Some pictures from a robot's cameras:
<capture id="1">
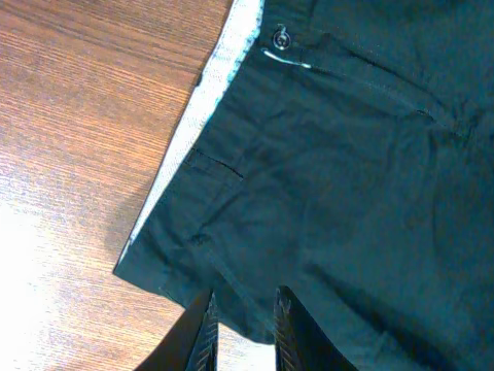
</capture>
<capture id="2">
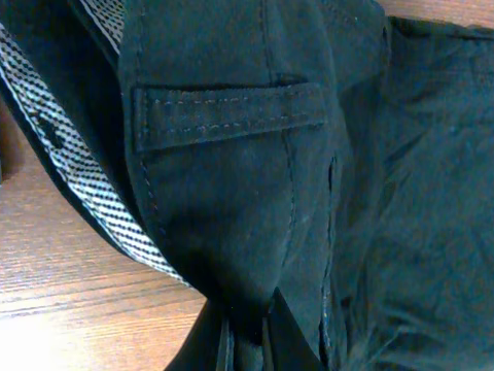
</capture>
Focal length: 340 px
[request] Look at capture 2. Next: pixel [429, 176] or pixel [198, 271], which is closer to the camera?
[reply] The nearer one is pixel [198, 271].
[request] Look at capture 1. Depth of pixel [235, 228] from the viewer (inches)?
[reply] I'd estimate 11.7 inches.
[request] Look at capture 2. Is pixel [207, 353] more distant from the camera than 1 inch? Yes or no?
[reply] yes
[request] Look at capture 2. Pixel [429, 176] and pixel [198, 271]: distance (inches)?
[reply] 9.5 inches
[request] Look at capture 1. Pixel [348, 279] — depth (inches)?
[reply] Roughly 12.4 inches from the viewpoint.
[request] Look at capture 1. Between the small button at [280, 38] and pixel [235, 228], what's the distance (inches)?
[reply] roughly 6.6 inches
